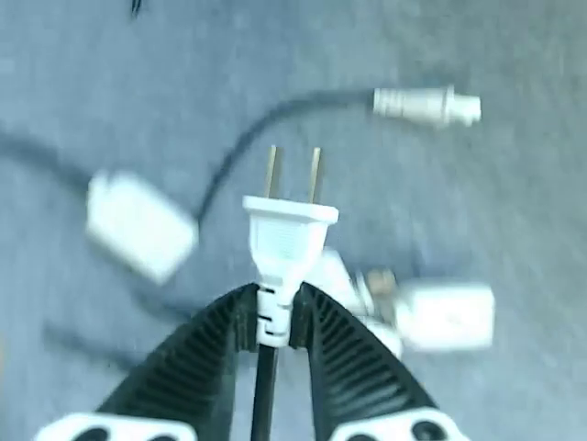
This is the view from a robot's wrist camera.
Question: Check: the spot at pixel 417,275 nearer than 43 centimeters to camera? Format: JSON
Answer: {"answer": true}

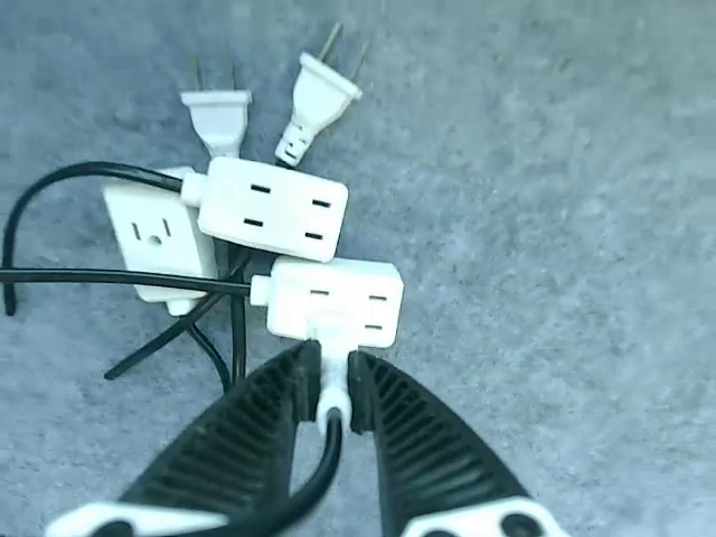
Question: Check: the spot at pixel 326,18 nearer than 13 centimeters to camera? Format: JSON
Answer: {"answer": false}

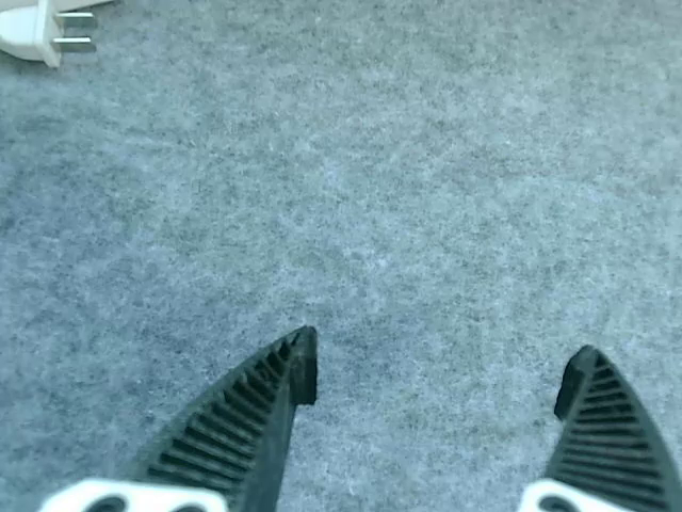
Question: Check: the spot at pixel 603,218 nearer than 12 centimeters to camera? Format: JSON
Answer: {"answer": false}

